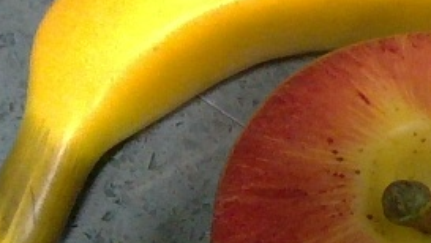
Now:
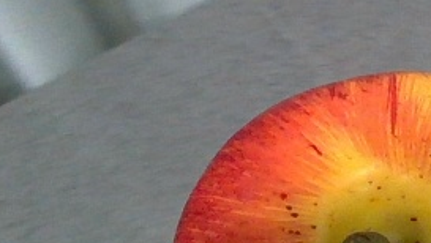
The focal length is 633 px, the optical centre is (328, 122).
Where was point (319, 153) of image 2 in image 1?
moved
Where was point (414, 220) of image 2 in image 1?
moved
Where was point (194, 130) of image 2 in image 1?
out of view
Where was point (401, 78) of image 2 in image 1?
moved
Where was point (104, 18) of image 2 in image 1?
out of view
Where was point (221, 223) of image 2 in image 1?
moved
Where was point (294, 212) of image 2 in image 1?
moved
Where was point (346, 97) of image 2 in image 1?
moved
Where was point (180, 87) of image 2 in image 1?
out of view
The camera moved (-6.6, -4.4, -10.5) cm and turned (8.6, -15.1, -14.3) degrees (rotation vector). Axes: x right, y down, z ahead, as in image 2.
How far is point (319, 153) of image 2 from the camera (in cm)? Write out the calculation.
Same point in image 1: it moved, so can't triangulate
Depth ≈ 8.4 cm
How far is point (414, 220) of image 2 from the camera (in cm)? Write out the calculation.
Same point in image 1: it moved, so can't triangulate
Depth ≈ 8.0 cm
